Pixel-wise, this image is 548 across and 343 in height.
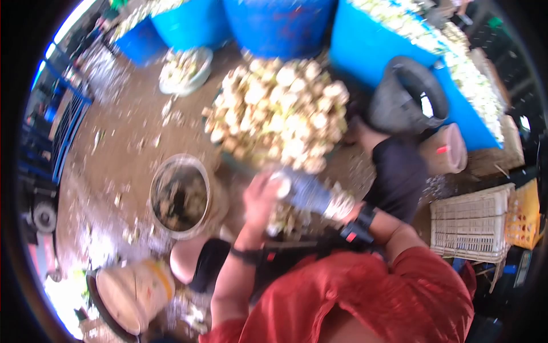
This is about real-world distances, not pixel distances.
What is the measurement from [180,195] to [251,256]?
47.6cm

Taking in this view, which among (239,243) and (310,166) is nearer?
(239,243)

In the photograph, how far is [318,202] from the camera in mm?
364

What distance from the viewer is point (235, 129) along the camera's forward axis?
0.540m

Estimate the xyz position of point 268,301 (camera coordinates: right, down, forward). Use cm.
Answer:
(-3.0, 21.7, 23.8)

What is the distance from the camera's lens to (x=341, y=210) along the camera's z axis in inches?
13.67

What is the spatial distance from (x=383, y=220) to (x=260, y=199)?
10.41 inches

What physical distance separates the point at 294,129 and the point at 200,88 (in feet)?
2.220

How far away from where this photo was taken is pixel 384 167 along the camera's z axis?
42.1 cm

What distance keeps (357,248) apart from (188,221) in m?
0.616

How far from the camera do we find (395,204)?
14.07 inches

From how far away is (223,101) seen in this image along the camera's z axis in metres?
0.520

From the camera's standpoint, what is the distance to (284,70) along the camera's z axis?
1.510ft

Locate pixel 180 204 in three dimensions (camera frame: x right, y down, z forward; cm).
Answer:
(-42.7, 12.5, 61.0)

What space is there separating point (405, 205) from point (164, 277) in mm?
967

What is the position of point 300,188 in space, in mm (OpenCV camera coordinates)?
(31, 29, 356)

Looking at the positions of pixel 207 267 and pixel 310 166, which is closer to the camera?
pixel 207 267

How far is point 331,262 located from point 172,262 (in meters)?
0.347

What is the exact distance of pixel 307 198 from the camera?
359mm

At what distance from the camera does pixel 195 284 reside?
0.306m
